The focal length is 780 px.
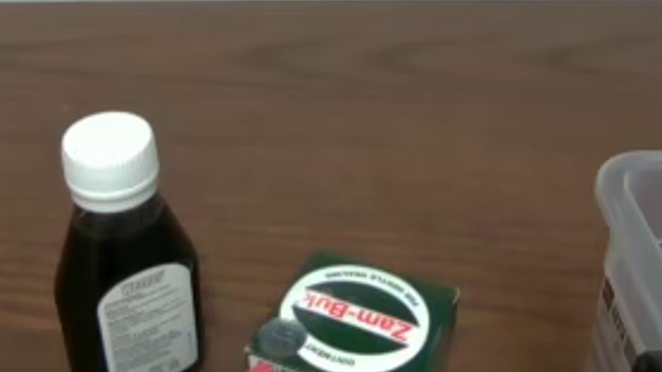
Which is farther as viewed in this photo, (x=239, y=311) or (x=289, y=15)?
(x=289, y=15)

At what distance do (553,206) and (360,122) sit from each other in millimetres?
119

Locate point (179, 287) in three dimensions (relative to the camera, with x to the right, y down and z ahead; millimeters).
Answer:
(-54, 35, 272)

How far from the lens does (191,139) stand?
1.449ft

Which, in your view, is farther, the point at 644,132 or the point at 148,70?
the point at 148,70

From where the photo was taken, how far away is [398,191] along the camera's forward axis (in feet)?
1.341

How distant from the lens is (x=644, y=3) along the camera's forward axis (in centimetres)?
60.8

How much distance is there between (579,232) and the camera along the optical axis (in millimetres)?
388

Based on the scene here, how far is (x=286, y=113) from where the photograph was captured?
1.531 feet

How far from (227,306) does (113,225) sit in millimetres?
104

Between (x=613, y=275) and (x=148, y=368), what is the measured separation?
15.9cm

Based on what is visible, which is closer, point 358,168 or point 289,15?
point 358,168

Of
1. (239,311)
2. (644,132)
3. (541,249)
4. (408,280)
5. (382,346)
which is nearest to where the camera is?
(382,346)

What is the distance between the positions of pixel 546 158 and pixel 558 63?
118 mm

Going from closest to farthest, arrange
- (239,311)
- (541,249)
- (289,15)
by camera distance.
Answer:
(239,311) < (541,249) < (289,15)

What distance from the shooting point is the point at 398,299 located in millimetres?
306

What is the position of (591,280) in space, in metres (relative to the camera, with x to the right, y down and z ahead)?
(0.113, 0.041, 0.362)

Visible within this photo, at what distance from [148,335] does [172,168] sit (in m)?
0.161

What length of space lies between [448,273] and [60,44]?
332mm

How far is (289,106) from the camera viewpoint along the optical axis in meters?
0.475

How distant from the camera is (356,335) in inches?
11.50

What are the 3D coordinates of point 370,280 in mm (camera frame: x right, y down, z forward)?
(14, 37, 314)

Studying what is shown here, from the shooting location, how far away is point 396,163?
429 mm
